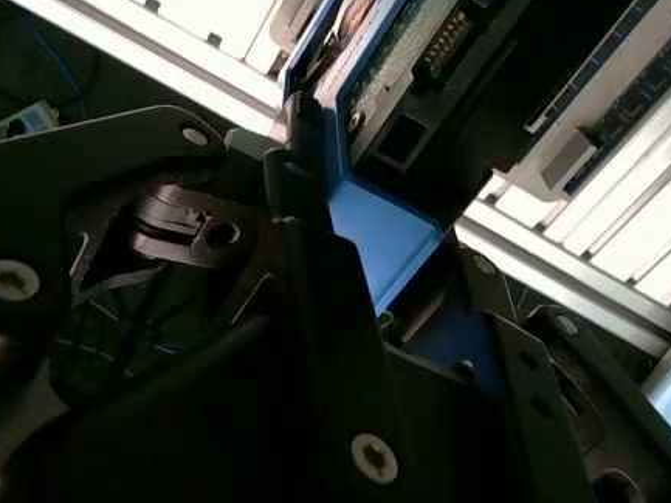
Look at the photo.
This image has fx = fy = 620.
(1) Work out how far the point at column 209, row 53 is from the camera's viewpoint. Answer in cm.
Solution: 34.9
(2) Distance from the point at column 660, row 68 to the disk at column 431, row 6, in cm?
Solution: 25.7
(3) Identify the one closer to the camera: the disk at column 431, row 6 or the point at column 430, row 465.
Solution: point at column 430, row 465
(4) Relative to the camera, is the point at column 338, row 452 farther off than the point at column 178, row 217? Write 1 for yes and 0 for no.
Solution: 0
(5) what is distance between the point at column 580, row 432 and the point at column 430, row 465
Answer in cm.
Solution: 4.4
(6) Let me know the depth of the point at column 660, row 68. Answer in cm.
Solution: 32.8
